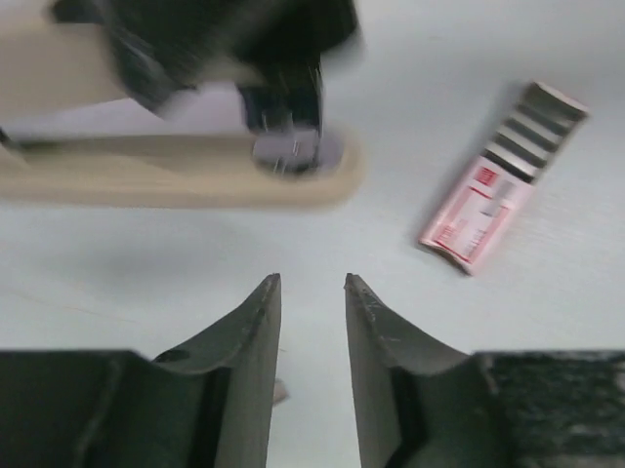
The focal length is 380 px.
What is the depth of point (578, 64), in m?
0.253
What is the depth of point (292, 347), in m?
0.261
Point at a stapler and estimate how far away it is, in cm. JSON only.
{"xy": [72, 54], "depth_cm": 9.5}
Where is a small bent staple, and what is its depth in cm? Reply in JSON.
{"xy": [280, 394], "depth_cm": 25.8}
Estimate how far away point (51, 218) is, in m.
0.301
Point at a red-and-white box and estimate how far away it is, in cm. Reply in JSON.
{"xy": [472, 221], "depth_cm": 24.8}
